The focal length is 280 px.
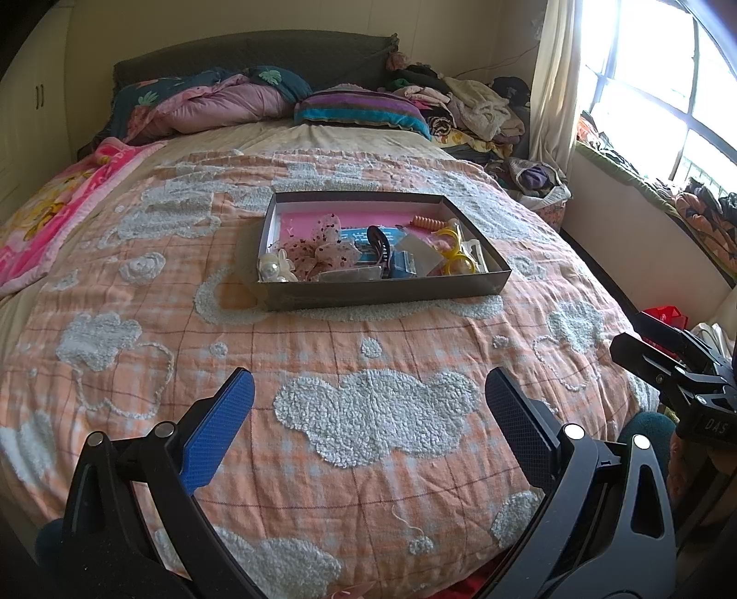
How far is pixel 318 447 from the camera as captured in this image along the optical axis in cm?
19.5

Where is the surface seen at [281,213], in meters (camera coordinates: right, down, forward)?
(-0.141, -0.132, 0.436)

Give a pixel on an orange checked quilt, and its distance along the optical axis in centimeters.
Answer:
[377, 414], 22.4 centimeters

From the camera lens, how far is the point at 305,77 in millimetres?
1471

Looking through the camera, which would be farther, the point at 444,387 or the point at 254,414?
the point at 444,387

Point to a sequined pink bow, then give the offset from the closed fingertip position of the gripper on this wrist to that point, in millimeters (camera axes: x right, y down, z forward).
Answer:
(324, 251), offset (-49, -83, 189)

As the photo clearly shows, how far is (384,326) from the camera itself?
0.957ft

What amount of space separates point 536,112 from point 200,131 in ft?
6.430

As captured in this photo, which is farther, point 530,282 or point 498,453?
point 530,282

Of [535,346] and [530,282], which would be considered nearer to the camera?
[535,346]

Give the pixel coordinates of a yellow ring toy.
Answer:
(453, 260)

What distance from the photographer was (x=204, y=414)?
7.2 centimetres

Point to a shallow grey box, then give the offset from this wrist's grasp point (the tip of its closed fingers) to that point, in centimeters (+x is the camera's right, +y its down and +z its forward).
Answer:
(391,291), offset (2.5, -3.7, 17.1)

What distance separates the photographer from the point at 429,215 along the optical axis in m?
0.489

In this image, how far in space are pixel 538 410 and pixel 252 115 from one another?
1415 millimetres

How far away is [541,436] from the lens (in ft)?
0.211

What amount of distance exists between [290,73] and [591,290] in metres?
1.425

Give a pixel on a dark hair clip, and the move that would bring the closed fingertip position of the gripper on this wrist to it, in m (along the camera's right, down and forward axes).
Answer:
[380,244], offset (0.016, -0.097, 0.225)

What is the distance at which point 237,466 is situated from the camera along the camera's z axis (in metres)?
0.171

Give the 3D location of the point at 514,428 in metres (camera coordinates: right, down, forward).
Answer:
(0.051, 0.047, 0.081)

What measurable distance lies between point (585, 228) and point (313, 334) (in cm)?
186.4

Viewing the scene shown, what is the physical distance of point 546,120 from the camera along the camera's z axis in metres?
1.322
